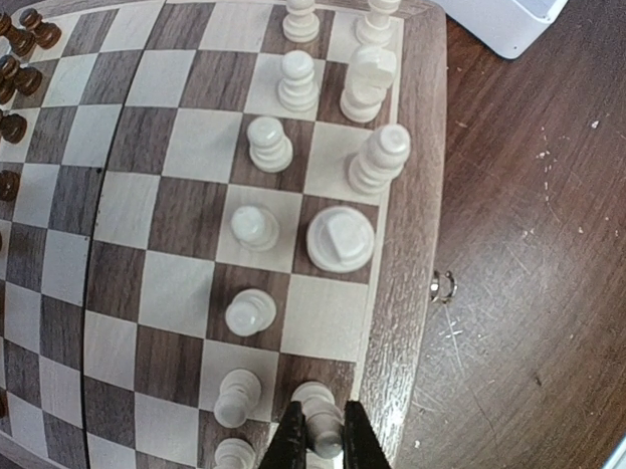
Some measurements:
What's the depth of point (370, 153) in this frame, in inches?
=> Depth: 3.8 inches.
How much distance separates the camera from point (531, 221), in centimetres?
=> Point (531, 221) sits about 15.4 centimetres away.
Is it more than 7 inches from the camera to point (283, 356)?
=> Nope.
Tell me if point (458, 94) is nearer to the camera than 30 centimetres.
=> Yep.
